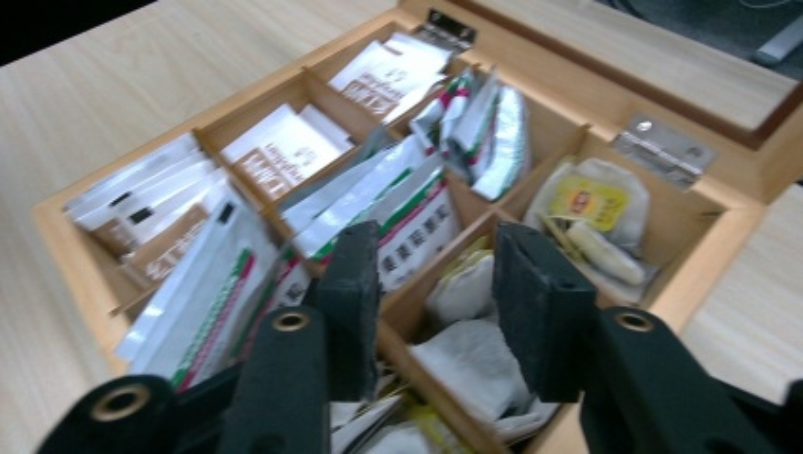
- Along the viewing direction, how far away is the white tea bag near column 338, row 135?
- 23.5 centimeters.
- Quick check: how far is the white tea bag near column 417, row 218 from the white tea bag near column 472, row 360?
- Around 6.2 centimeters, point to point.
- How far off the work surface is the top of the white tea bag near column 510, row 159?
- Its top is 8.4 centimeters up.
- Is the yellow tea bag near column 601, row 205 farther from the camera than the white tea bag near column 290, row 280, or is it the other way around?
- The yellow tea bag is more distant.
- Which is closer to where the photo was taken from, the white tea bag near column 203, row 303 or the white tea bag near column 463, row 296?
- Looks like the white tea bag near column 203, row 303.
